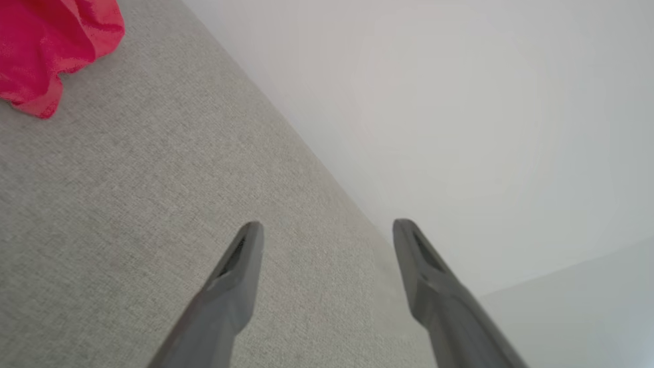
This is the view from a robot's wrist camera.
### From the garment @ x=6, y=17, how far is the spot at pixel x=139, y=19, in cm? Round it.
15

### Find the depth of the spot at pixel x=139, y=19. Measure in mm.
287

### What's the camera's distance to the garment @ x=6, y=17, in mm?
150

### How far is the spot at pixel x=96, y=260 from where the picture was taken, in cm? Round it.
17

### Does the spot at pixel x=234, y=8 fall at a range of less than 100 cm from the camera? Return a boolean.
true

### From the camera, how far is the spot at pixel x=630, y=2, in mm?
433

